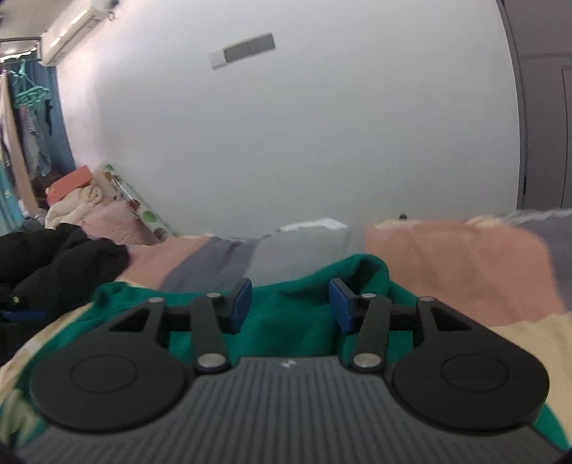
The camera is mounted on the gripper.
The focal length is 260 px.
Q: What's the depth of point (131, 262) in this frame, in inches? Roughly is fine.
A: about 19 in
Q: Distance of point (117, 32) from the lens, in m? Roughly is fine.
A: about 1.16 m
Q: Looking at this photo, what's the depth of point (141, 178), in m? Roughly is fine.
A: about 1.60 m
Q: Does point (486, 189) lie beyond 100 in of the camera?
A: no
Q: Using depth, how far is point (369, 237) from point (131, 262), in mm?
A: about 453 mm
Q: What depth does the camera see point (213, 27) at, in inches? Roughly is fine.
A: about 44 in
